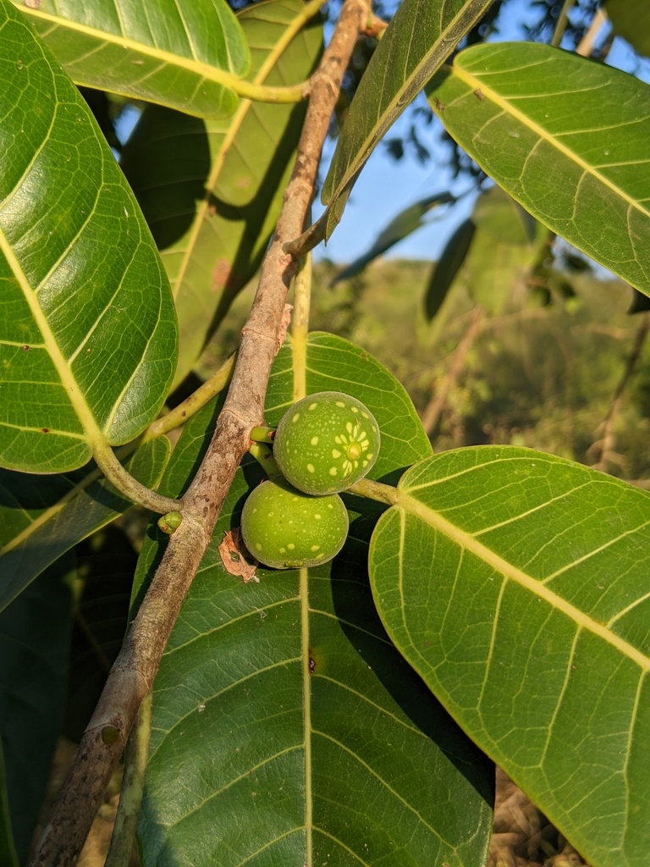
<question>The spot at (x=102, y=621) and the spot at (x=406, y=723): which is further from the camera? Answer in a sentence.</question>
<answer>The spot at (x=102, y=621) is further.</answer>
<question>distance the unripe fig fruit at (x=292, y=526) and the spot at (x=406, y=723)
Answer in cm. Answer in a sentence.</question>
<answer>It's about 4.3 centimetres.</answer>
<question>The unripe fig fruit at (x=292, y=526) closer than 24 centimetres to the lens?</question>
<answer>Yes</answer>
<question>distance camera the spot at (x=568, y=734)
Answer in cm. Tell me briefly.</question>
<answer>16.1 centimetres from the camera.</answer>
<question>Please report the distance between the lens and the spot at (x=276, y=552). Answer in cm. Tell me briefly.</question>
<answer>17.1 centimetres from the camera.</answer>
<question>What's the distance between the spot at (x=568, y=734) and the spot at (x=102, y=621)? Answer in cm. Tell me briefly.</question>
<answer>Around 12.7 centimetres, point to point.</answer>
